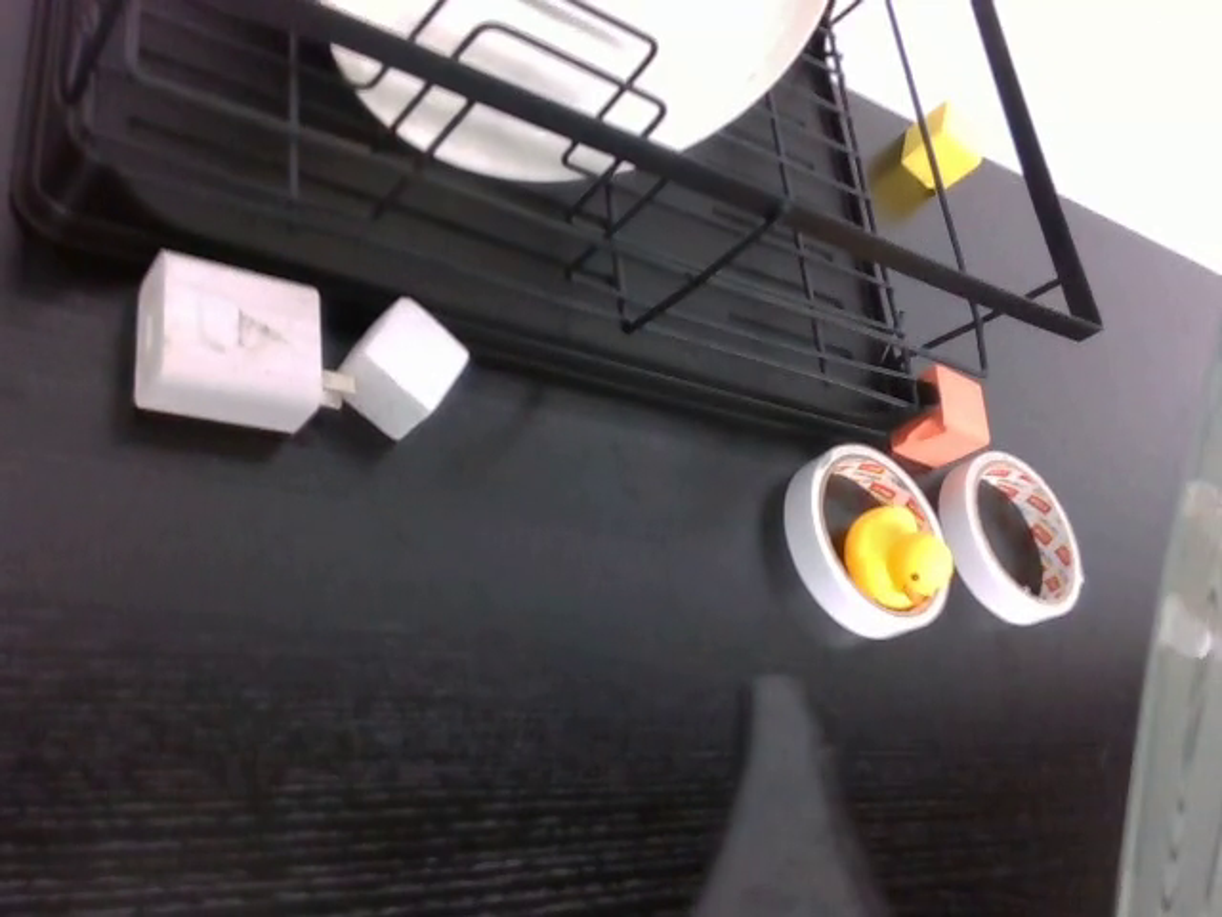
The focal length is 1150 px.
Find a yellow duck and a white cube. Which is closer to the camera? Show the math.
Yellow duck: at (898, 554), depth ≈ 54.5 cm
White cube: at (405, 369), depth ≈ 42.9 cm
Compare the depths: 42.9 < 54.5
Closer: white cube
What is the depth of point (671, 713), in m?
0.460
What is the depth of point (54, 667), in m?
0.338
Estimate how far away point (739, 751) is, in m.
0.472
